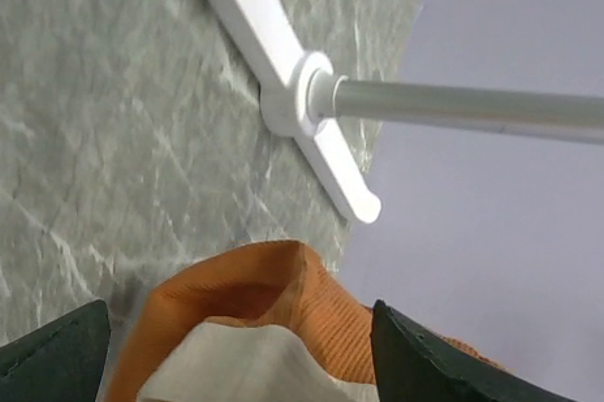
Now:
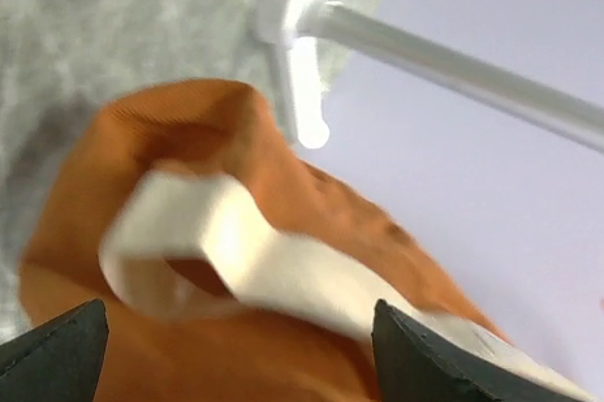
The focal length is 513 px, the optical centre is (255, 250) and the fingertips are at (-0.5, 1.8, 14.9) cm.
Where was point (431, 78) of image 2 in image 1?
[470, 127]
